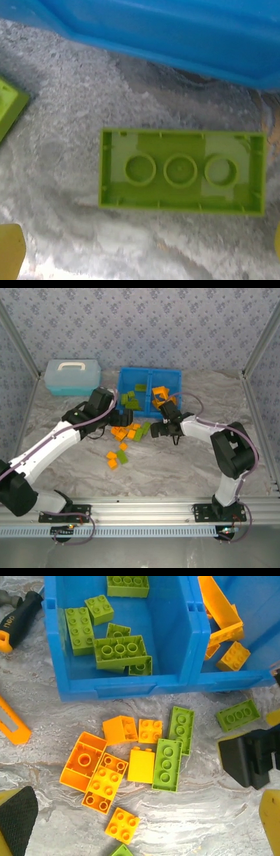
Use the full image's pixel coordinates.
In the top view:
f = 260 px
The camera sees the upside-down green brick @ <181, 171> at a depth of 0.102 m.
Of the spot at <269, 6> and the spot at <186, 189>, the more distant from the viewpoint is the spot at <186, 189>.
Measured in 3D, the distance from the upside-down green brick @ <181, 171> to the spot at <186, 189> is 0.008 m.
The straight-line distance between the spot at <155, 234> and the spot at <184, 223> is 0.014 m.
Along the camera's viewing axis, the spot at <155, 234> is 0.114 m out.
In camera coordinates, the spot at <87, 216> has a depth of 0.117 m.
